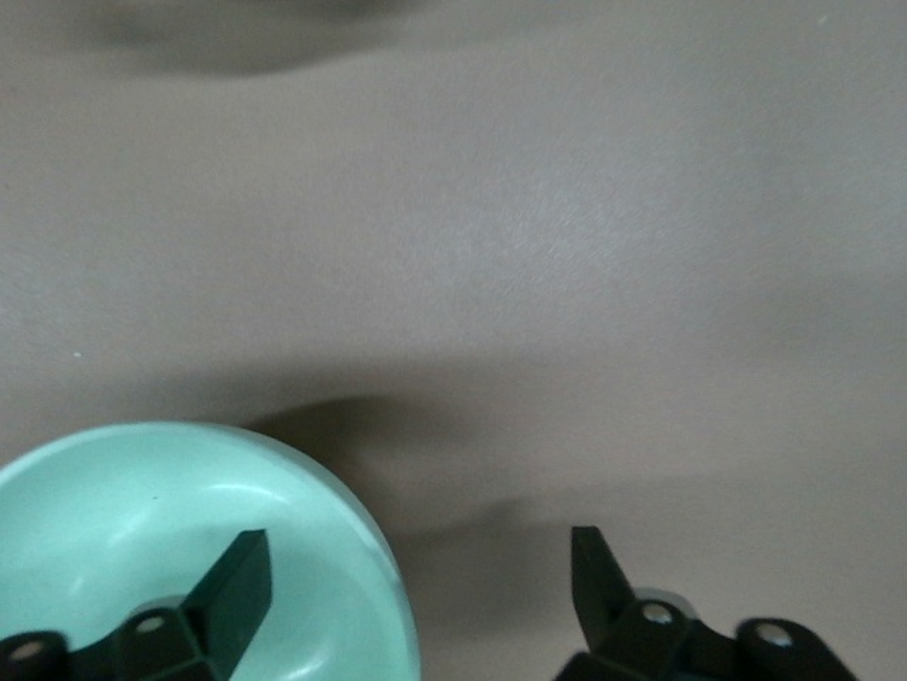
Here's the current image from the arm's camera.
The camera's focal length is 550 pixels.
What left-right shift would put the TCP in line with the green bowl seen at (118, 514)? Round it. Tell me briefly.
Taken left-right from the claw, the green bowl seen at (118, 514) is located 4 in left.
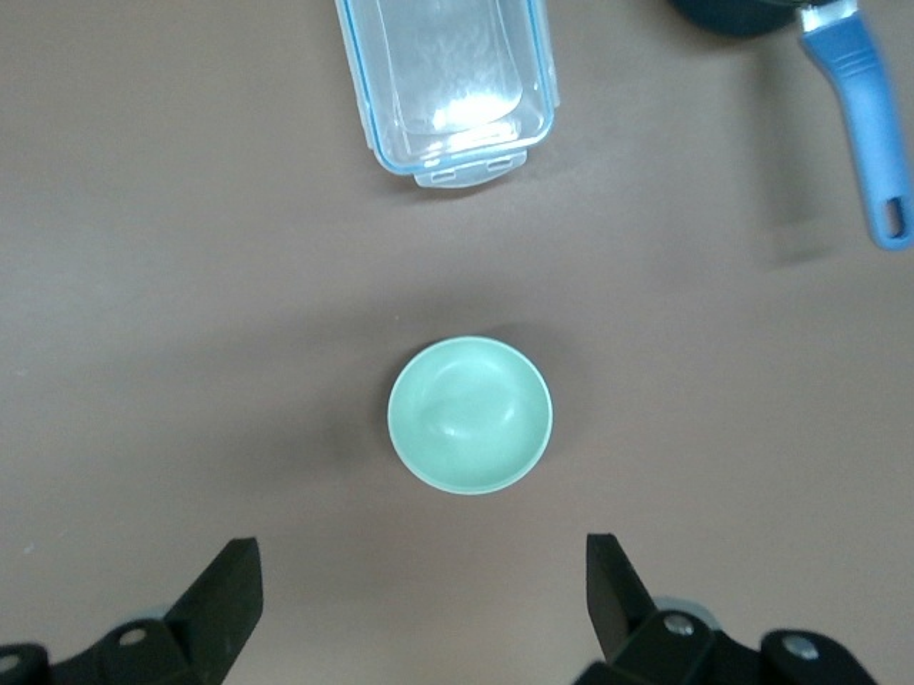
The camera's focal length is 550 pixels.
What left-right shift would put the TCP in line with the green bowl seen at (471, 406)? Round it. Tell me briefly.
Taken left-right from the claw, the green bowl seen at (471, 406) is located 1 in right.
